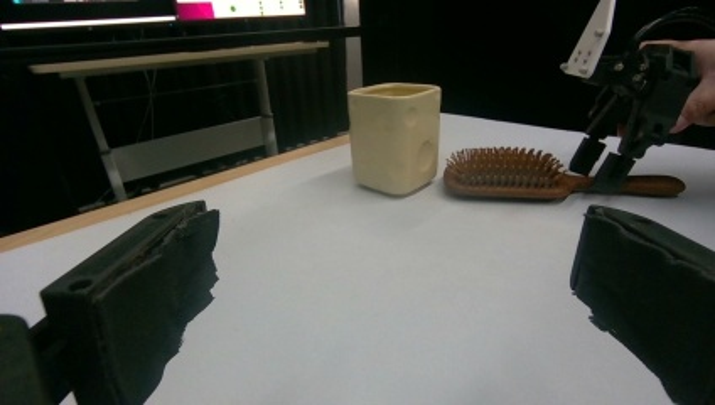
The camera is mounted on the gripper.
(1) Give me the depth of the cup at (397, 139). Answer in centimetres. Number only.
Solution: 37.2
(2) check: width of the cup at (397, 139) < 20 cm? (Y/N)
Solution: Y
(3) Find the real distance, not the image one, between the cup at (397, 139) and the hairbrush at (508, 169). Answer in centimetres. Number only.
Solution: 12.0
